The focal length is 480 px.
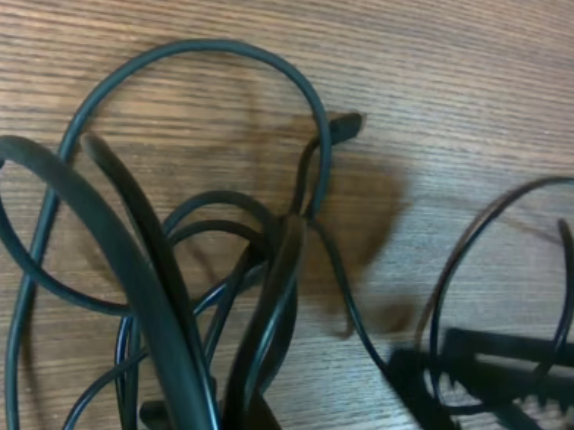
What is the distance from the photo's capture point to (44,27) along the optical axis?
0.477ft

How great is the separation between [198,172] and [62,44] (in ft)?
0.207

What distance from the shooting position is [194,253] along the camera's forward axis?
18.1 centimetres

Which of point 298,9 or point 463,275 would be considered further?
point 463,275

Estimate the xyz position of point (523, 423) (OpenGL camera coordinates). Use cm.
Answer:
(9.9, -8.8, -21.1)

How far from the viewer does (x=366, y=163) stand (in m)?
0.211

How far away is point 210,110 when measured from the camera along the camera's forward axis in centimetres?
17.5

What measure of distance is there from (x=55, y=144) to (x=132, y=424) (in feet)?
0.354

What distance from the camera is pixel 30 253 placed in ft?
0.501

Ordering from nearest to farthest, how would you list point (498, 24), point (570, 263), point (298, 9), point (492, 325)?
1. point (298, 9)
2. point (498, 24)
3. point (492, 325)
4. point (570, 263)

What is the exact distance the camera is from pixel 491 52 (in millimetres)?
233

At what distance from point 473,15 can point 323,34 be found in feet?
0.254

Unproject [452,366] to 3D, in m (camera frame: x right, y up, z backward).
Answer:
(0.056, -0.052, -0.168)

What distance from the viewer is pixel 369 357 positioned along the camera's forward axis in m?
0.231

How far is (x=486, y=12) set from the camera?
228 millimetres

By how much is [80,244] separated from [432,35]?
17.0 cm

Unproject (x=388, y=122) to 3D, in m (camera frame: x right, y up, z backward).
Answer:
(0.043, 0.040, -0.213)

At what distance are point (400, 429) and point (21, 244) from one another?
8.01 inches

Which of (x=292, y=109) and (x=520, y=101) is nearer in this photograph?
(x=292, y=109)

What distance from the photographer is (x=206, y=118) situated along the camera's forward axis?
17.5cm

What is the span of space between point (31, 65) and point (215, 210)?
3.18 inches

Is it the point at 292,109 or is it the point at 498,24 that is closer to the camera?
the point at 292,109

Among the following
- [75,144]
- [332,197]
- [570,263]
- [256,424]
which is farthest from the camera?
[570,263]
